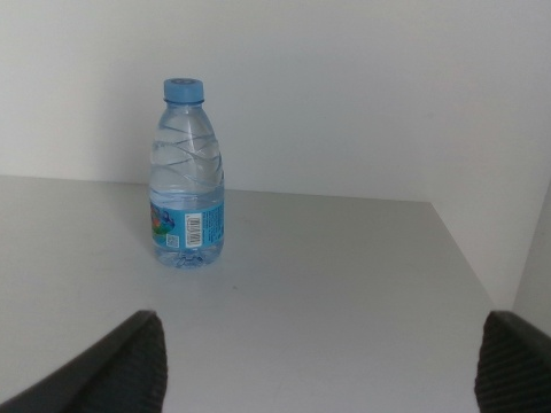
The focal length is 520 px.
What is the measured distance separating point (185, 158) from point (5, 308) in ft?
0.605

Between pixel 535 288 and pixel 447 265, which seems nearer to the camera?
pixel 447 265

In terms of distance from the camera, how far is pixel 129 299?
44.2cm

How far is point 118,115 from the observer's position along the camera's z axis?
0.639m

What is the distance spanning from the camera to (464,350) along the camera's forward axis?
0.408m

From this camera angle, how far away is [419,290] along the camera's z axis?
1.591 feet

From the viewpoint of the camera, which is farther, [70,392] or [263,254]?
[263,254]

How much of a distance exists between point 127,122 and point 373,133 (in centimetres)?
30.1

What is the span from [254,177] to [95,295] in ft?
0.927

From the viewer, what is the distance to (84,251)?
0.506 metres

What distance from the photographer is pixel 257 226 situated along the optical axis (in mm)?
586

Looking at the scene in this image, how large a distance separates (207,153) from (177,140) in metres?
0.029

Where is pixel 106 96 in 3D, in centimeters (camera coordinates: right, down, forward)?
(-20.1, -13.0, 63.0)

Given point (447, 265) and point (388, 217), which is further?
point (388, 217)

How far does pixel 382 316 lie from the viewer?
0.444 metres

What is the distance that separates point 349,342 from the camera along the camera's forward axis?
0.409m

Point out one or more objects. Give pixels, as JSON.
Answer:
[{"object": "small water bottle", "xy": [186, 172]}]

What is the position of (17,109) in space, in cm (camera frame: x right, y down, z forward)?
(-30.8, -11.6, 64.0)
